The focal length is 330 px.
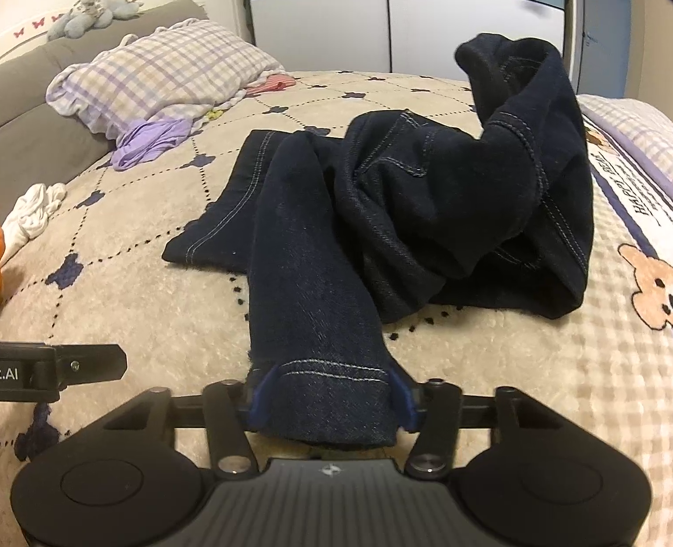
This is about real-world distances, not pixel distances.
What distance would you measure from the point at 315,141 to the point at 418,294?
14.0 cm

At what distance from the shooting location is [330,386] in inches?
4.74

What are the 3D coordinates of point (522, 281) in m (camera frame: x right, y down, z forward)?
(0.132, 0.004, 0.207)

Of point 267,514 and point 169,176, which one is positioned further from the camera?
point 169,176

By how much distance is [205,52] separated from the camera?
0.699m

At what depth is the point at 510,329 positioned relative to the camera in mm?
204

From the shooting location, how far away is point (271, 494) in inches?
1.81

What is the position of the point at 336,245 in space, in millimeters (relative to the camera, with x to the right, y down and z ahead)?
(0, -16, 187)

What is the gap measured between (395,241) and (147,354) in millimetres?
185

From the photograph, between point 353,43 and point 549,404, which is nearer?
point 549,404

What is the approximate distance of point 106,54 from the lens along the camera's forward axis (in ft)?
1.802

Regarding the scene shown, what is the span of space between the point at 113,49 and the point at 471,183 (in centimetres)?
98.0

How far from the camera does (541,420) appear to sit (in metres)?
0.067

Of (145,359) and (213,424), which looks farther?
(145,359)

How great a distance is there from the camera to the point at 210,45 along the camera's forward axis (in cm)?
72.2

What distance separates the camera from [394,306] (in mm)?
200

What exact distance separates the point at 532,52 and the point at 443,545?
0.799 ft

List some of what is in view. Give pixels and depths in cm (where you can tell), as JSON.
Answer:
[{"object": "bear-print blanket", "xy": [643, 277]}, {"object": "beige quilted bed cover", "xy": [532, 365], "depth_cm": 18.1}]
